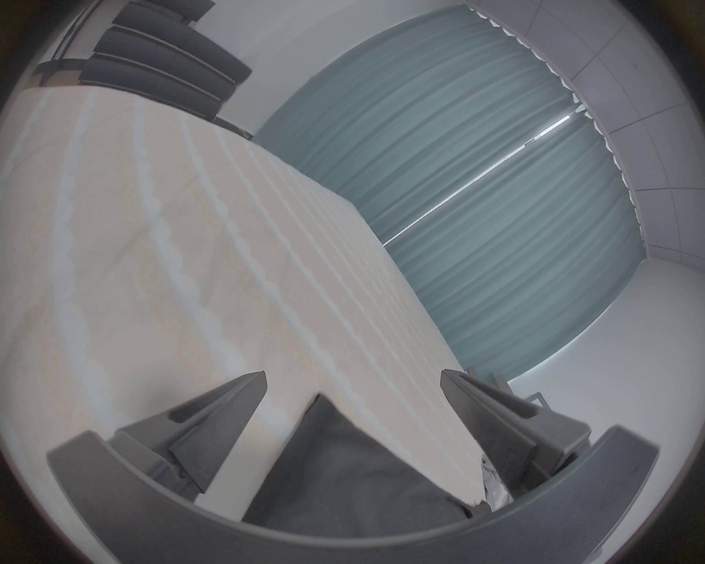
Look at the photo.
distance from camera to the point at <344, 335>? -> 242 millimeters
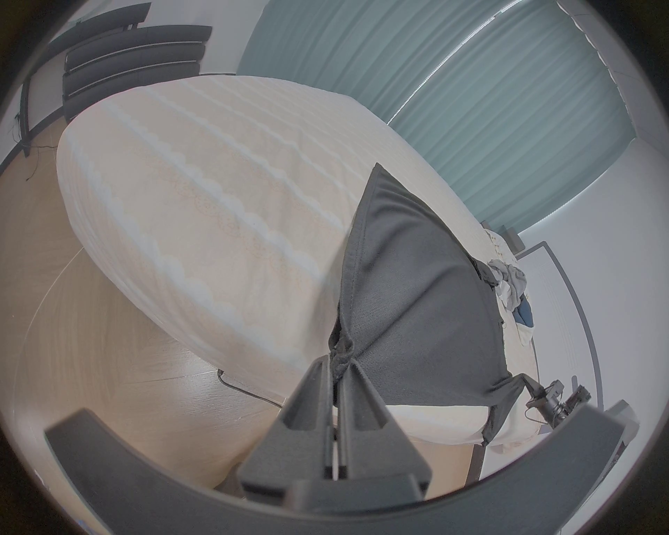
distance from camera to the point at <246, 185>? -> 164 millimeters
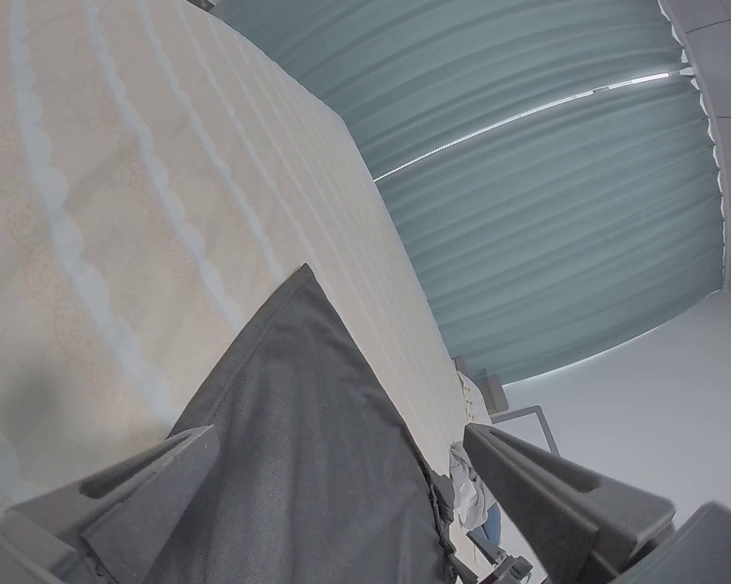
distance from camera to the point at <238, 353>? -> 164 millimeters
